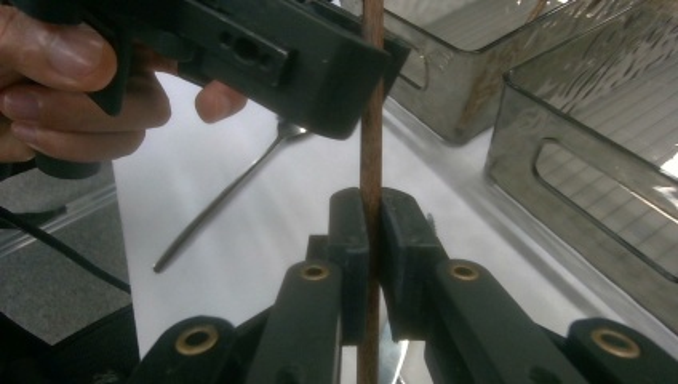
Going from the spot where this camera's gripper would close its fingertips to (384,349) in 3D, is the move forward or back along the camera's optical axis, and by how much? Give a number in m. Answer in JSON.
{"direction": "forward", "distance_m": 0.064}

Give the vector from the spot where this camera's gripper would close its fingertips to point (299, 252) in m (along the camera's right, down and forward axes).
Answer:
(-0.034, 0.032, 0.109)

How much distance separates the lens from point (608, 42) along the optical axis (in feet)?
0.692

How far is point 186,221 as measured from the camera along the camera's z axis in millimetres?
251

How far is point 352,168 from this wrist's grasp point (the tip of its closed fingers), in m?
0.148

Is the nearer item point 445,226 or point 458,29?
point 445,226

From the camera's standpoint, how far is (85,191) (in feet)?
4.025

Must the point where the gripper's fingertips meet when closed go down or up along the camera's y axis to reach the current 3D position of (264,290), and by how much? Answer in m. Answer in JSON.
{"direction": "down", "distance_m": 0.053}

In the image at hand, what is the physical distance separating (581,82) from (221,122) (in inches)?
11.04

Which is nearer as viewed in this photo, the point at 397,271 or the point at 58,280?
the point at 397,271

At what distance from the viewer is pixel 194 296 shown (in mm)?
214

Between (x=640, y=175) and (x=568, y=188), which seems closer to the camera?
(x=640, y=175)

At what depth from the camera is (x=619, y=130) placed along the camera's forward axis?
0.240m

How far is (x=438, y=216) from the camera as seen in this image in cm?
22.2

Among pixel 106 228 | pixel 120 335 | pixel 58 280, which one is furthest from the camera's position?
pixel 106 228

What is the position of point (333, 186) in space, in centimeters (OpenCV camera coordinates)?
(-0.4, -0.4, 25.0)

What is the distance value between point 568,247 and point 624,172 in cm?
6.8

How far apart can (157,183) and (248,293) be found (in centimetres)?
13.4

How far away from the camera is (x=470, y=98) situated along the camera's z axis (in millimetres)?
221

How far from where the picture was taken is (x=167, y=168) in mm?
288

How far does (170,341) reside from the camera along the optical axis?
0.053m

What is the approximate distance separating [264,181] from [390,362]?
0.502 ft

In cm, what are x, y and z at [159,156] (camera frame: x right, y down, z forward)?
(-15.5, -3.1, 29.8)

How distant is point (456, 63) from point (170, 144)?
0.242m

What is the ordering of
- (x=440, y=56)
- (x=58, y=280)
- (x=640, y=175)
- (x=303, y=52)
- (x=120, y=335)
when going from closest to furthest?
1. (x=303, y=52)
2. (x=640, y=175)
3. (x=440, y=56)
4. (x=120, y=335)
5. (x=58, y=280)

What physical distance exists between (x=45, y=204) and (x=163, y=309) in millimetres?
1366

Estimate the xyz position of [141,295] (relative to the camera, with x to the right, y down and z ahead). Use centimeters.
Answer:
(-12.6, 6.6, 22.0)
